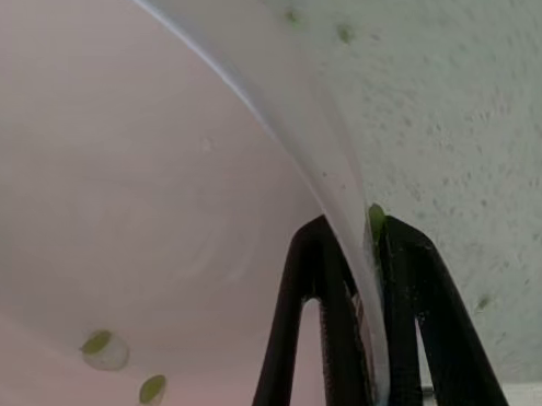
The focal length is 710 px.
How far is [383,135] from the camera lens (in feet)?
1.25

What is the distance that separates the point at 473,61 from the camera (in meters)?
0.36

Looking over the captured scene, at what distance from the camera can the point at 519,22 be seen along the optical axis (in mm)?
346

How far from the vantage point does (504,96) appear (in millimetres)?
357

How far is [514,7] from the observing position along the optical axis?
13.59 inches

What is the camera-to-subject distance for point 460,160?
1.219 feet

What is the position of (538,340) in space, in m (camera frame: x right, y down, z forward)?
(0.149, 0.077, 0.384)

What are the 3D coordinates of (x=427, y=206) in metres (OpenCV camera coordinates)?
(0.085, 0.002, 0.383)

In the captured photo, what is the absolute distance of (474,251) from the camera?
38.1cm

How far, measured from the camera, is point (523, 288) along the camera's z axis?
1.244 ft

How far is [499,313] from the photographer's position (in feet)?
1.27
